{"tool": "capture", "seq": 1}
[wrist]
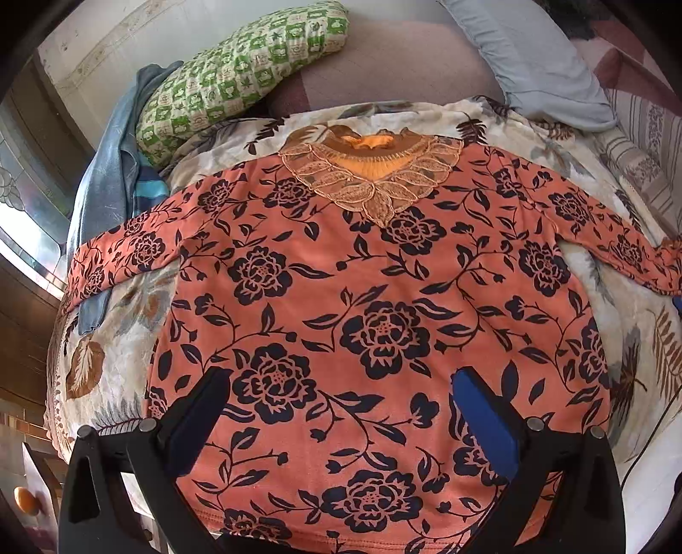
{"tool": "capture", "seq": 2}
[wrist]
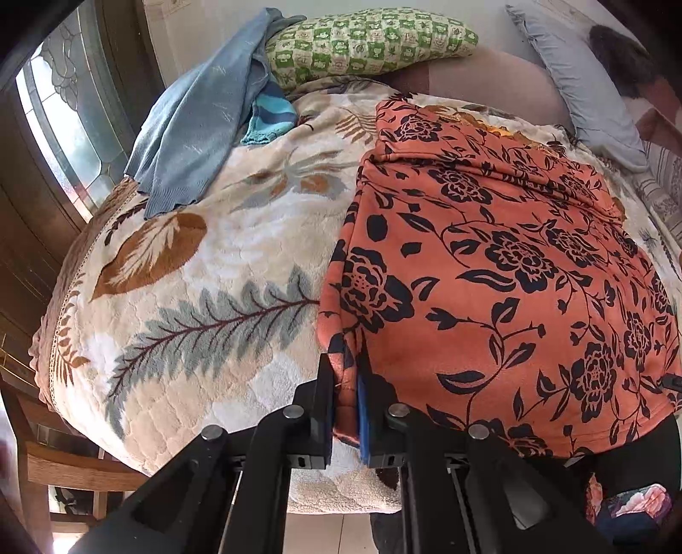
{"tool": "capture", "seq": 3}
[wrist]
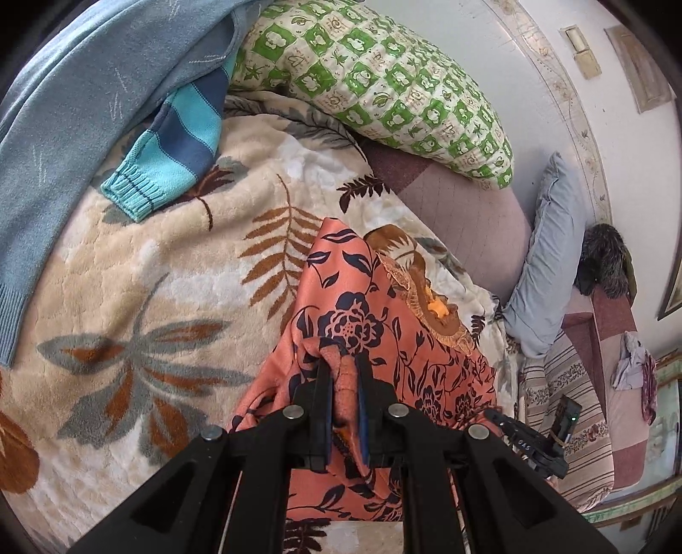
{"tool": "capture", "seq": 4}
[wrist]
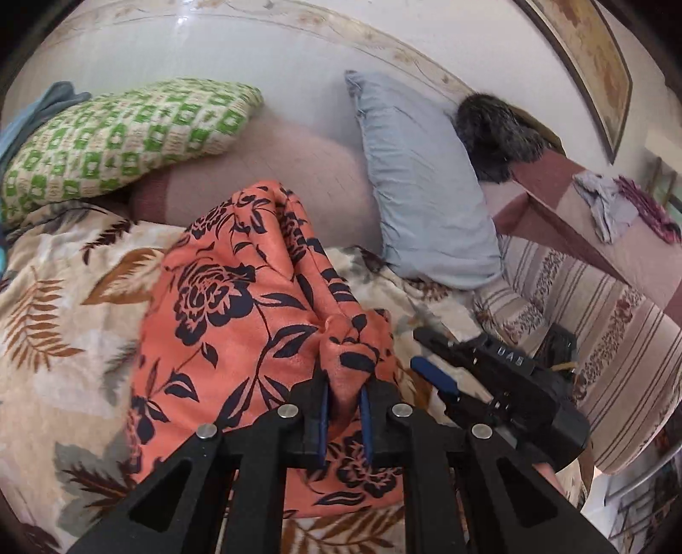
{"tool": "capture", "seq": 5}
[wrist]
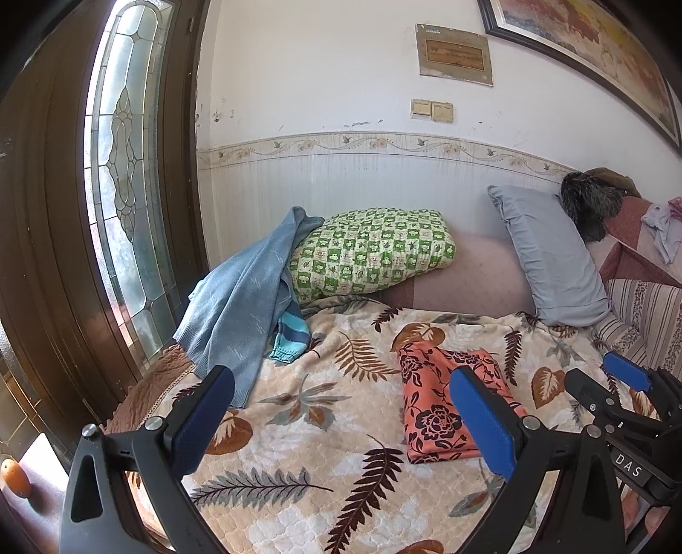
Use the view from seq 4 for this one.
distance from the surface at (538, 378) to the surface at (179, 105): 54cm
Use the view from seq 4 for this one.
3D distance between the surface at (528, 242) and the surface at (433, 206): 41cm
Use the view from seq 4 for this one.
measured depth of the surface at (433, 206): 47cm
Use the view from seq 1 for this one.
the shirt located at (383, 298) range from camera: 24cm
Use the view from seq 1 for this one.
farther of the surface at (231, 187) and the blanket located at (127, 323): the surface at (231, 187)
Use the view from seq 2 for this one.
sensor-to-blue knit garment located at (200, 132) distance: 34cm
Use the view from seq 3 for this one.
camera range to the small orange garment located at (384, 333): 27cm
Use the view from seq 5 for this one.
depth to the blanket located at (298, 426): 41cm
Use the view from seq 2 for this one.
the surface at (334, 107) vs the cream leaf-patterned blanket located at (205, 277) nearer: the cream leaf-patterned blanket located at (205, 277)
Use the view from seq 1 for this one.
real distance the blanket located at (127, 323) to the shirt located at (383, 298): 35cm
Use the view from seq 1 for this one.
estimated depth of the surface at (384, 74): 40cm
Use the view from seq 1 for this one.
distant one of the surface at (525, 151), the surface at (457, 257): the surface at (525, 151)
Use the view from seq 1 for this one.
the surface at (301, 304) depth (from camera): 25cm
